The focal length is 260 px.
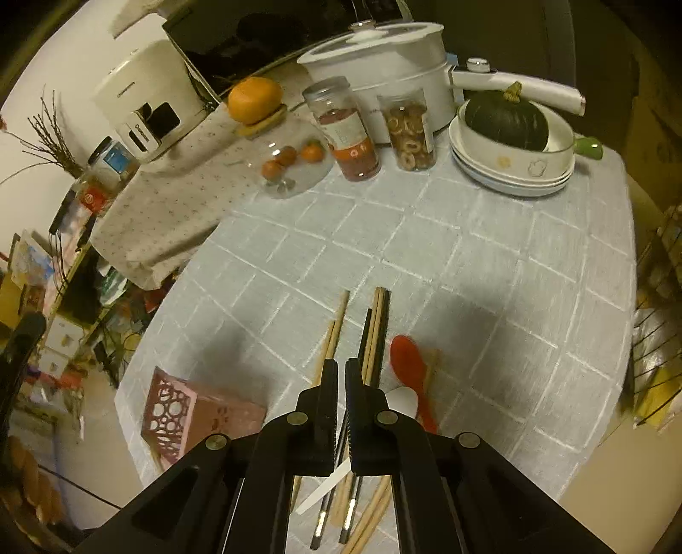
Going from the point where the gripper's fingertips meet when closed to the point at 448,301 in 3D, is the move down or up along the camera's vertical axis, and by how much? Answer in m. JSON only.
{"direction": "up", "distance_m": 0.035}

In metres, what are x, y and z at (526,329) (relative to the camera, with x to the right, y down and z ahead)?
(0.165, 0.027, 0.193)

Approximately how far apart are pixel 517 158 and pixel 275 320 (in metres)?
0.32

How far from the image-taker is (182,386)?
0.17 m

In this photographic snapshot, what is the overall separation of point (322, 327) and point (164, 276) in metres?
0.69

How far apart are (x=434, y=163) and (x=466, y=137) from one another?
8.2 centimetres

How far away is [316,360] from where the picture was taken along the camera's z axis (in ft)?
0.84

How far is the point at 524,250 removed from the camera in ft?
0.72

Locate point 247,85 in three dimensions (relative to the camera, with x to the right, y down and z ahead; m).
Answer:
(-0.129, -0.293, 0.251)

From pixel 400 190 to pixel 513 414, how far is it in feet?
0.94

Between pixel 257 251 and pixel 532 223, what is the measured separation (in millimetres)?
359

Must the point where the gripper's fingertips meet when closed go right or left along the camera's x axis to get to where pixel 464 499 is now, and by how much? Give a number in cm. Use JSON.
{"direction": "right", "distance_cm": 3.0}

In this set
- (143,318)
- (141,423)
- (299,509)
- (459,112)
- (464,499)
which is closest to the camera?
(464,499)

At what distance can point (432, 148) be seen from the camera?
294mm

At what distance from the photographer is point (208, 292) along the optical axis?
14.34 inches

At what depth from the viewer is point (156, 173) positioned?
47.6 centimetres

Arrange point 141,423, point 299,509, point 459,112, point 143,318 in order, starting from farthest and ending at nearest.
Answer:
point 143,318 > point 141,423 > point 459,112 > point 299,509

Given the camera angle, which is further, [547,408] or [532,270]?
[532,270]

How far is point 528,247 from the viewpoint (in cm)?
22.0

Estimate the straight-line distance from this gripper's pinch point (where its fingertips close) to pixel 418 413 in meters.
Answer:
0.11

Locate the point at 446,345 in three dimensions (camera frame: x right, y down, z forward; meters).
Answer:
(0.092, 0.040, 0.218)

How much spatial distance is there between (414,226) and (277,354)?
0.21 meters

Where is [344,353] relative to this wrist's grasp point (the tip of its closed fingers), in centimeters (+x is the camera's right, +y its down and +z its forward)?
(0.0, 1.6, 12.0)

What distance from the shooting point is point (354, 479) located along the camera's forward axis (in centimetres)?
19.2

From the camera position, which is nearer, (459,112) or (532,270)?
(532,270)

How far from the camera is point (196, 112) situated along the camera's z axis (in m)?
0.43

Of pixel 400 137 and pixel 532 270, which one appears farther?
pixel 400 137
